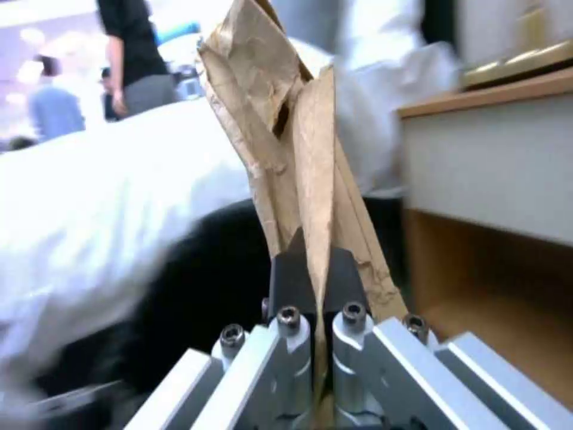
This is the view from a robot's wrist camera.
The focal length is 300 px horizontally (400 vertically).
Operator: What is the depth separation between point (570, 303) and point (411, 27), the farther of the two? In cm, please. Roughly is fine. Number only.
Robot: 16
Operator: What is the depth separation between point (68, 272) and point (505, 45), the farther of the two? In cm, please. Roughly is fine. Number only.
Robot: 26
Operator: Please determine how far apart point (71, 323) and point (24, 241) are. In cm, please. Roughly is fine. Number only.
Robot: 12
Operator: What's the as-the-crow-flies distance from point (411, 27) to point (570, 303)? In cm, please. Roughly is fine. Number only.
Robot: 59
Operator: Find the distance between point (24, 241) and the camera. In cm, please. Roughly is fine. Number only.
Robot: 42
